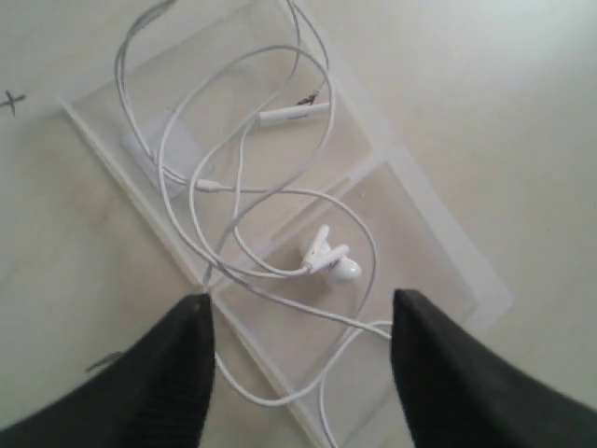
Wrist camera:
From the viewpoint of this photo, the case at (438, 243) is 23.0 cm away.
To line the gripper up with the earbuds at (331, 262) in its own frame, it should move 1.4 cm to the right and 2.7 cm down.
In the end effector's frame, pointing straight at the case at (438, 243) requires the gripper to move down.
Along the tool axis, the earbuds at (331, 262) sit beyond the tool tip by 8.6 cm.
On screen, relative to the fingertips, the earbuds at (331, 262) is higher.
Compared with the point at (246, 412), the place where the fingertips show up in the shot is higher.
